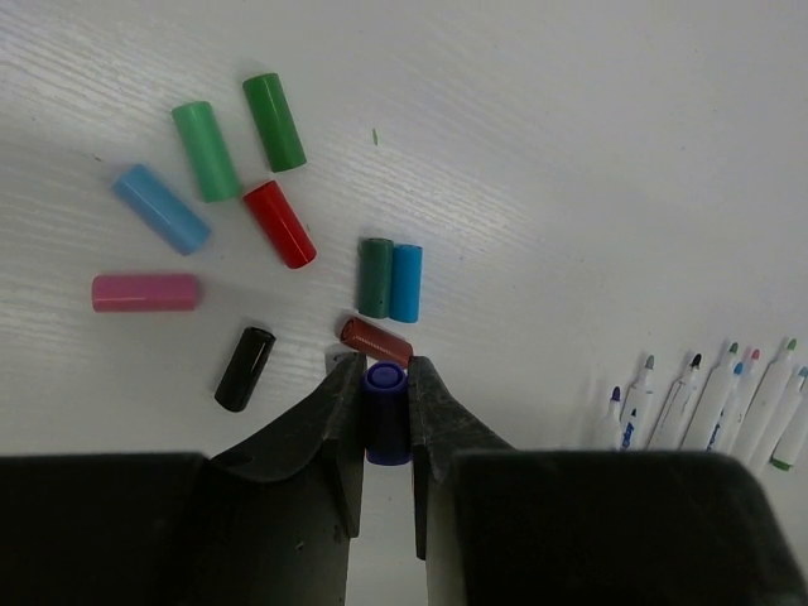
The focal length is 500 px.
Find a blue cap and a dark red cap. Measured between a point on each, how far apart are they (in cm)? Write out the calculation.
Blue cap: at (139, 188), depth ≈ 15.1 cm
Dark red cap: at (268, 205), depth ≈ 16.7 cm
Offset across the image ≈ 3.5 cm
Depth offset = 16.7 - 15.1 = 1.6 cm
Distance = √(offset across the image² + depth offset²) = √(3.5² + 1.6²) = 3.8 cm
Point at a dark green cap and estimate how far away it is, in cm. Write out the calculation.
Position in the image: (268, 104)
Opposite edges: (256, 128), (291, 116)
Apparent size = √((291 - 256)² + (128 - 116)²) = 37 px
Real size ≈ 1.2 cm
Distance = focal length · real size / apparent size = 500 · 1.2 / 37 = 16.2 cm
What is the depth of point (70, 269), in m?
0.155
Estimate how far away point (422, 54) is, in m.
0.181
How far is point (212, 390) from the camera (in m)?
0.185
